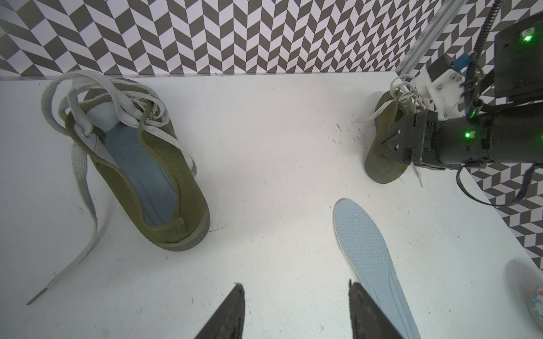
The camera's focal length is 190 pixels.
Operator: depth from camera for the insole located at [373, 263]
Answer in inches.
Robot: 11.5 in
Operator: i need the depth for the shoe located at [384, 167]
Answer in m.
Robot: 0.342 m
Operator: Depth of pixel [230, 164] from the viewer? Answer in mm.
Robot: 313 mm
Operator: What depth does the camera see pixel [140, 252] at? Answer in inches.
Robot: 9.1 in
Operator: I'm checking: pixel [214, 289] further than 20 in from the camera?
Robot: No
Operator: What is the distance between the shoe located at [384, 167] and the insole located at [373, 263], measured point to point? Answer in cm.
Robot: 15.6 cm
